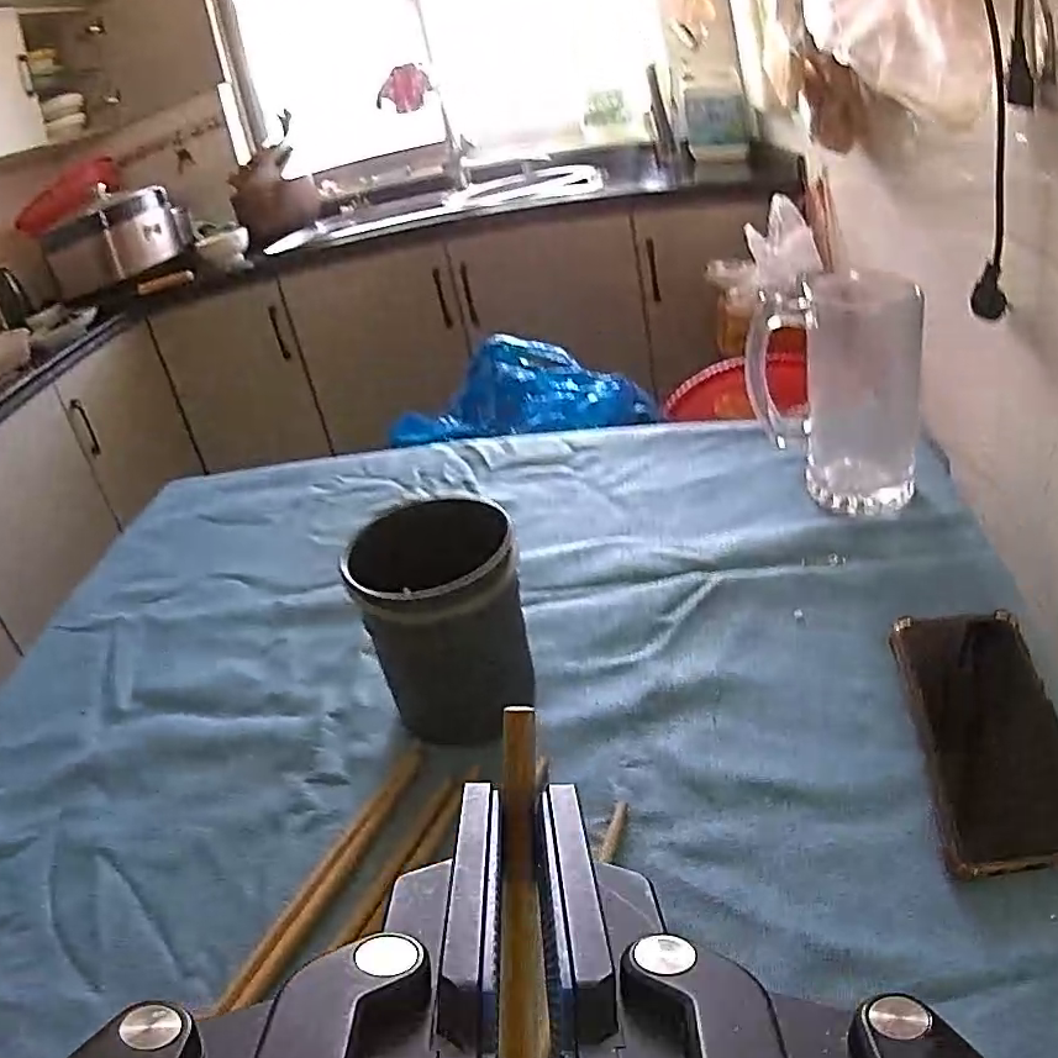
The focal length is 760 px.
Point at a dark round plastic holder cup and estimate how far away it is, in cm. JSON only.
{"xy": [445, 621], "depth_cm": 32.8}
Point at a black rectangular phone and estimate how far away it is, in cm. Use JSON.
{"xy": [996, 742], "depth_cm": 30.2}
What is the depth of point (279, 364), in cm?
156.3
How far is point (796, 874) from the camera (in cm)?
28.8
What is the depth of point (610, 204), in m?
1.269
